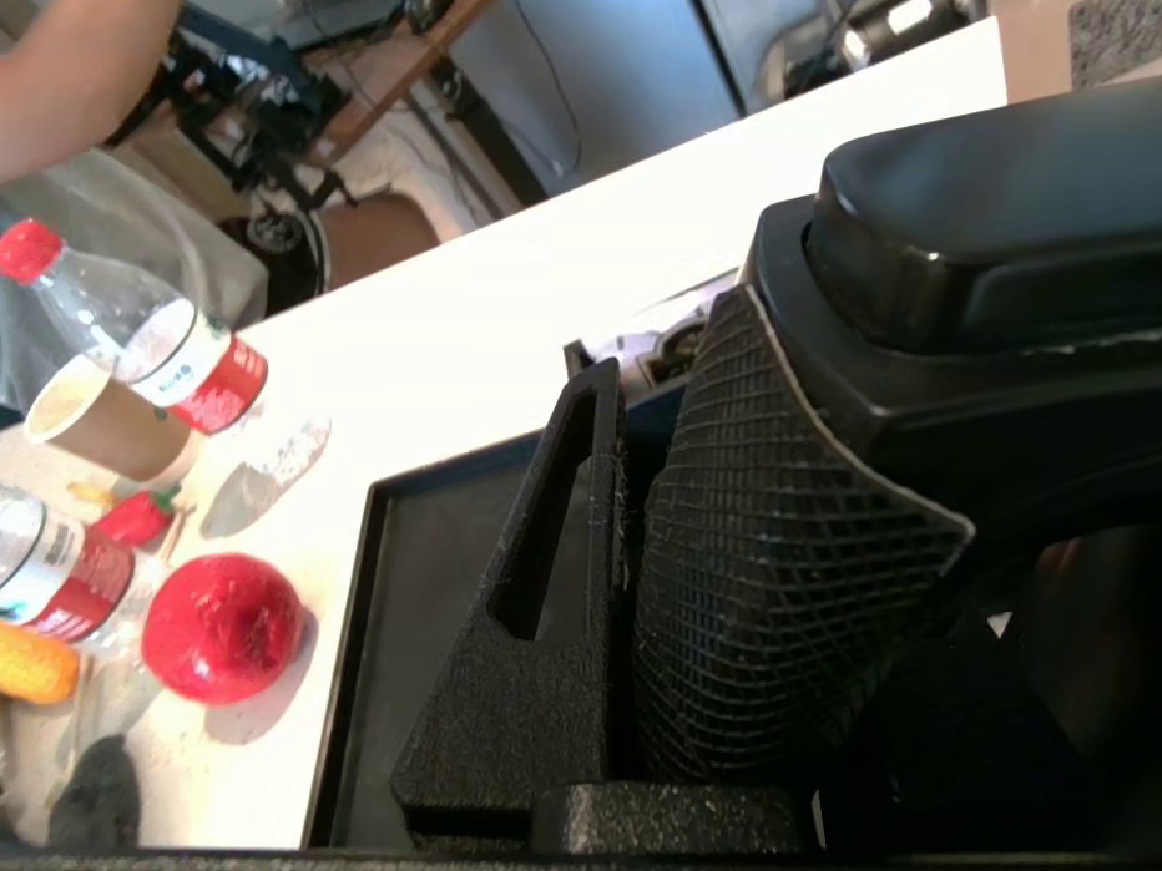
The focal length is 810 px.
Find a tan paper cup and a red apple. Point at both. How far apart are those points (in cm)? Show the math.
Tan paper cup: at (87, 418), depth ≈ 55.2 cm
Red apple: at (221, 636), depth ≈ 41.3 cm
Gap across the image ≈ 19.9 cm
Depth gap = 55.2 - 41.3 = 13.9 cm
Distance = sqrt(gap across the image^2 + depth gap^2) = sqrt(19.9^2 + 13.9^2) = 24.3 cm
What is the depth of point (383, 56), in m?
1.092
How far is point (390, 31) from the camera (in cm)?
112.0
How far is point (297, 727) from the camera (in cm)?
43.4
